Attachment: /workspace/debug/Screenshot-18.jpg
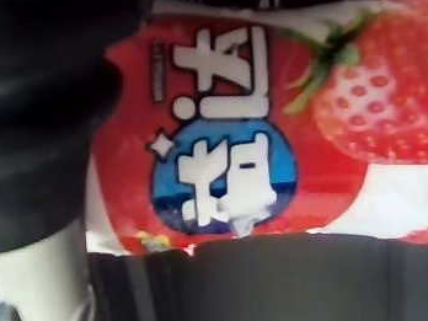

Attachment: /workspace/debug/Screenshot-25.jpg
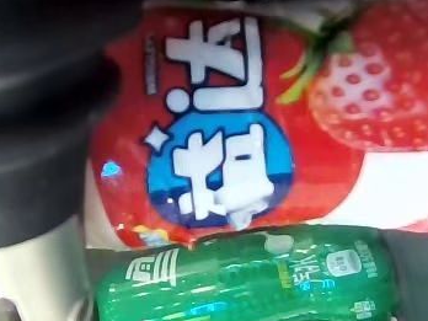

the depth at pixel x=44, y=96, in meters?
0.055 meters.
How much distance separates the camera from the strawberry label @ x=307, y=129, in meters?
0.083 meters.
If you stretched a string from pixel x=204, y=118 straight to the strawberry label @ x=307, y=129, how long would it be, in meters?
0.022 meters.
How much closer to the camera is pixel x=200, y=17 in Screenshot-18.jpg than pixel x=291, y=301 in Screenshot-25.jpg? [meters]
0.141 meters.
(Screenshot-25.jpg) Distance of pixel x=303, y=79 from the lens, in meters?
0.081 meters.
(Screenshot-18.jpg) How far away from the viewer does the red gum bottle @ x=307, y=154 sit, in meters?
0.085 meters.
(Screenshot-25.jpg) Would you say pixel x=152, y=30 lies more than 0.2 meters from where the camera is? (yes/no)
No.
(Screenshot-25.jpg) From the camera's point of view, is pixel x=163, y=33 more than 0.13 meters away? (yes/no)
No.
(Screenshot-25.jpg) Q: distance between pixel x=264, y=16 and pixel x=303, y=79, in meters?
0.016 meters.
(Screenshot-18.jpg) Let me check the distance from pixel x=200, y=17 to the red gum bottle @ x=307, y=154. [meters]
0.037 meters.
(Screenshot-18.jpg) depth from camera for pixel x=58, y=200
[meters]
0.063 meters.
